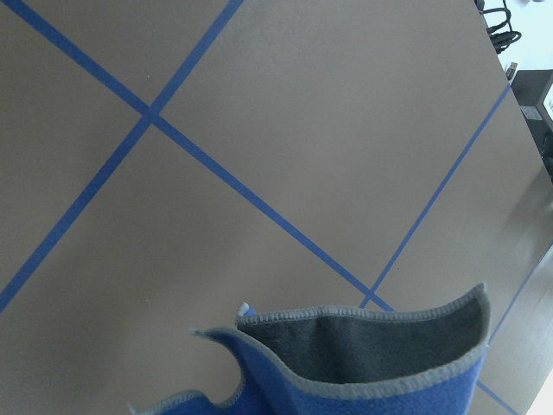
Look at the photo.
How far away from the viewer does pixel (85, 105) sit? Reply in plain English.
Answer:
Around 330 millimeters.
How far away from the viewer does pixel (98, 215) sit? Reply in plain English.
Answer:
Around 358 millimeters.
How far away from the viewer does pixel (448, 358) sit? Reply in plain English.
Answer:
Around 168 millimeters.
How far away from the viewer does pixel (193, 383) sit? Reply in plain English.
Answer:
Around 458 millimeters.
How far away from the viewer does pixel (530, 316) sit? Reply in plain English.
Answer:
Around 894 millimeters.
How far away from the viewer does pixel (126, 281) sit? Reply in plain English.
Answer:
Around 386 millimeters.
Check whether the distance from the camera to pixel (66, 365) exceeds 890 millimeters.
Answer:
no
